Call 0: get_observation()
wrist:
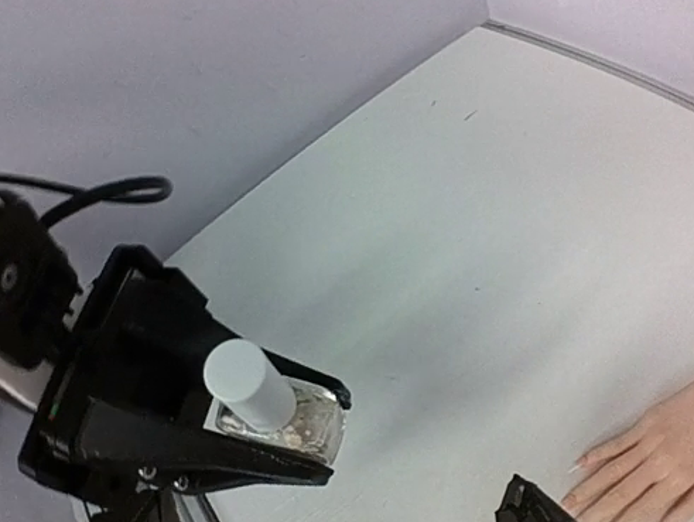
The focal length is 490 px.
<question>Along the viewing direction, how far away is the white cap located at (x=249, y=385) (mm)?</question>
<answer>about 122 millimetres</answer>
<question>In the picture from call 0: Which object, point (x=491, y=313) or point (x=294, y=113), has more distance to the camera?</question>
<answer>point (x=294, y=113)</answer>
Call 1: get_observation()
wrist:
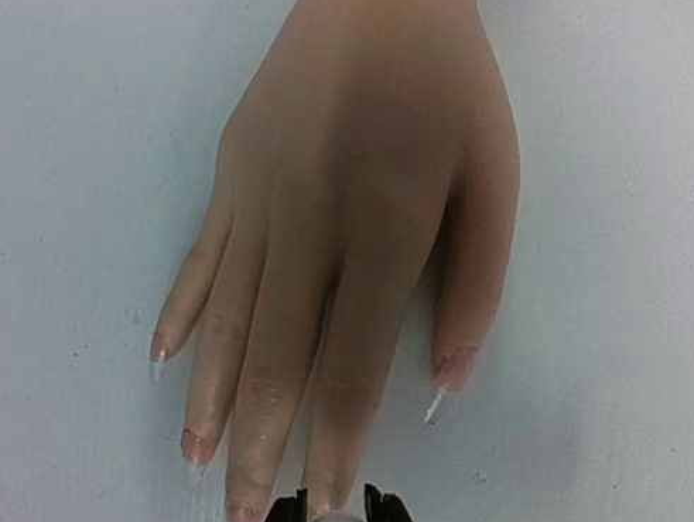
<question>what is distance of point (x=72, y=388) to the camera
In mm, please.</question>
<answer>about 154 millimetres</answer>
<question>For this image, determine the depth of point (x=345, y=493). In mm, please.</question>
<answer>about 118 millimetres</answer>
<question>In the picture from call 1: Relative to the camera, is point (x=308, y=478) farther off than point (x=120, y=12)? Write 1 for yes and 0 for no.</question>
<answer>0</answer>
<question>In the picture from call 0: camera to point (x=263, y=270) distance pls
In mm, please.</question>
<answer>about 564 millimetres</answer>
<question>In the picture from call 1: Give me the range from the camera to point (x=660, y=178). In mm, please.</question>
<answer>about 136 millimetres</answer>
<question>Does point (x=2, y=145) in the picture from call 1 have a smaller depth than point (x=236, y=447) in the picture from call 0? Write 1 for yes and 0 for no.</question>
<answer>0</answer>
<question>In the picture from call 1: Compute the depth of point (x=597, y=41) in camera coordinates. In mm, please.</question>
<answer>about 148 millimetres</answer>
